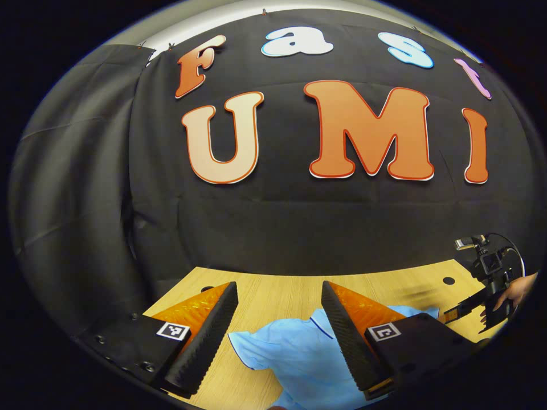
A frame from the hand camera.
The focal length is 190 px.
What distance is there between the spot at pixel column 379, row 287 and the spot at pixel column 383, row 90?
[A] 72 centimeters
[B] 133 centimeters
[A]
Which is the closer of the two, the spot at pixel column 383, row 90 or the spot at pixel column 426, row 275?
[A] the spot at pixel column 383, row 90
[B] the spot at pixel column 426, row 275
[A]
Which is nearest the camera out of the spot at pixel column 199, row 328 and the spot at pixel column 269, row 221?
[A] the spot at pixel column 199, row 328
[B] the spot at pixel column 269, row 221
[A]
How far away from the viewer does the spot at pixel column 141, row 210 sit?
[A] 65 centimeters
[B] 126 centimeters
[A]
